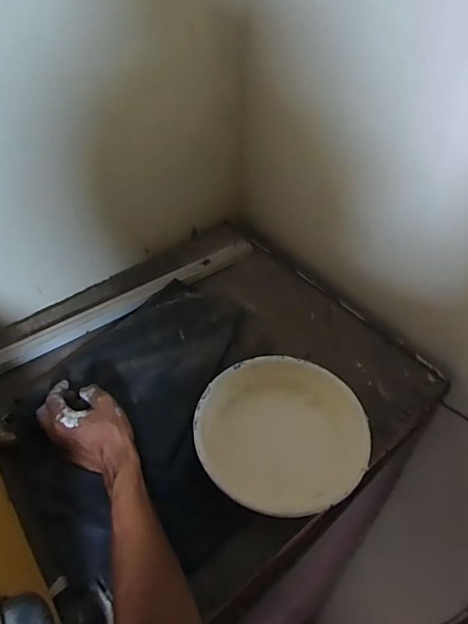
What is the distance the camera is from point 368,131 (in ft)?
2.067

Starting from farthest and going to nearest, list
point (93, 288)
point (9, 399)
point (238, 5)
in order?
point (93, 288) → point (238, 5) → point (9, 399)

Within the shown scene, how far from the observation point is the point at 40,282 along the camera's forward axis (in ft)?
2.369

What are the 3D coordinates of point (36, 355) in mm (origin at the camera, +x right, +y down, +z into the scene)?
(-281, 61, 654)

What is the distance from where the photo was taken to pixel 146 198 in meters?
0.796

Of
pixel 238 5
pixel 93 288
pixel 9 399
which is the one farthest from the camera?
pixel 93 288

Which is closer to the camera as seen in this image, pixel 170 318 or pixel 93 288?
pixel 170 318

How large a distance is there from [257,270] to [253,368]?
0.829 feet

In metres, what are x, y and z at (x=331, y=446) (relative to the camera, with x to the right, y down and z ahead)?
(0.121, 0.167, 0.570)

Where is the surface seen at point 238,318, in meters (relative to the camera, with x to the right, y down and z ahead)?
(0.007, 0.011, 0.727)

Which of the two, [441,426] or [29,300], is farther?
[441,426]

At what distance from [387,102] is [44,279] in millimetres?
555

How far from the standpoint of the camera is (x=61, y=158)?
67.8 centimetres

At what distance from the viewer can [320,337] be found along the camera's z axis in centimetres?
69.2

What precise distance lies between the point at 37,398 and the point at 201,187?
0.463m

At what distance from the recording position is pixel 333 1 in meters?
0.570

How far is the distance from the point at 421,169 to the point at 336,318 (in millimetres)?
247

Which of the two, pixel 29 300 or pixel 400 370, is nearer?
pixel 400 370

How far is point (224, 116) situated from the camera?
765mm

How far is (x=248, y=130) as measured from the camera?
791mm

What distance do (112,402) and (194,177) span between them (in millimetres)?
448

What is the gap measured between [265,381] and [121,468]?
0.655 ft

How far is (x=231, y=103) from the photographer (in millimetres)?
753
